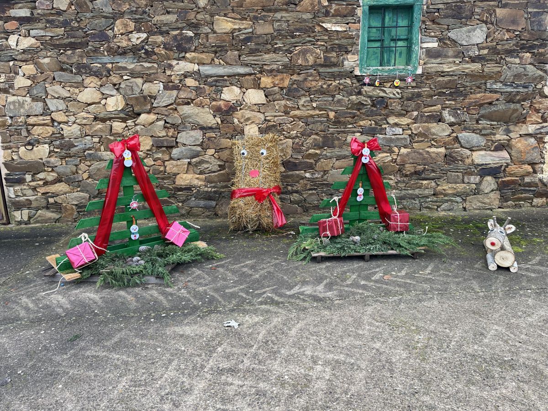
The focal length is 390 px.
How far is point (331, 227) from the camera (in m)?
4.242
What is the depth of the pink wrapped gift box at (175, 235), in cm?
423.4
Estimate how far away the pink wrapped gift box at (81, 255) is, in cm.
373.0
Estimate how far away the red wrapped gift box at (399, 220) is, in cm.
441.0
